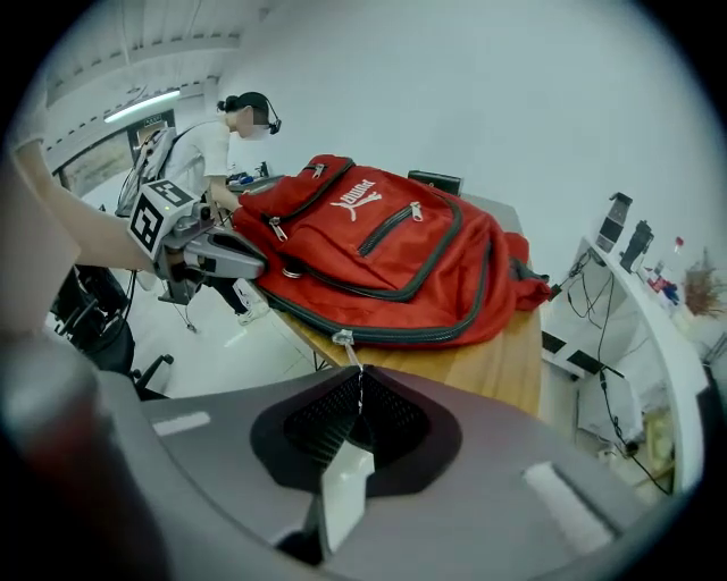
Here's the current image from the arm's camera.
> I need the actual distance from pixel (x=415, y=337) to the dark main zipper @ (x=432, y=330), not the on-screen one.
It's about 0.7 in.
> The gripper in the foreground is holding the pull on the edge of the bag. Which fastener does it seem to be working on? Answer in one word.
Zipper
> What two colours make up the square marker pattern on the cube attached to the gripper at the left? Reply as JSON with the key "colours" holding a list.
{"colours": ["black", "white"]}
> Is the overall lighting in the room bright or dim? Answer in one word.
Bright
